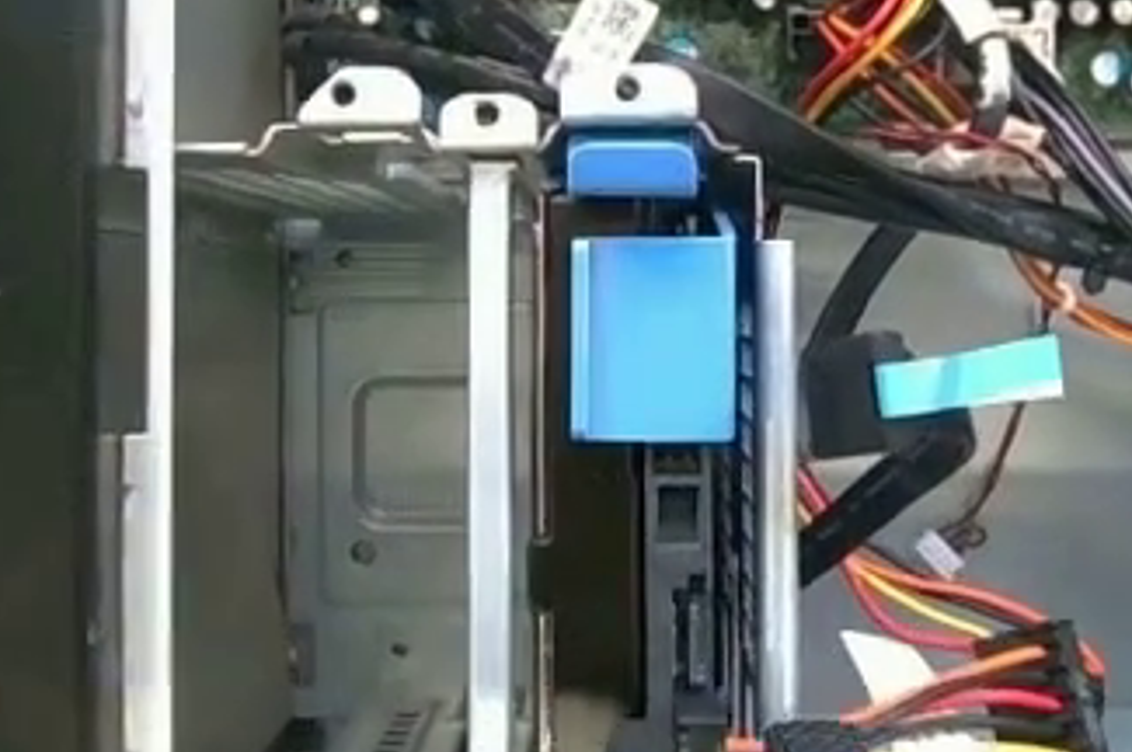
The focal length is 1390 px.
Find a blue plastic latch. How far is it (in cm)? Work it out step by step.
Location: (656, 294)
Edges: (654, 238), (654, 443)
Size in pixels = 443 - 238 = 205 px
Physical size ≈ 2.6 cm
Distance from the camera = focal length * physical size / size in pixels = 1390 * 2.6 / 205 = 17.6 cm
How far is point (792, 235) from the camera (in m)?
0.34
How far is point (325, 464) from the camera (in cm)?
32.8
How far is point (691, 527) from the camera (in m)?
0.18
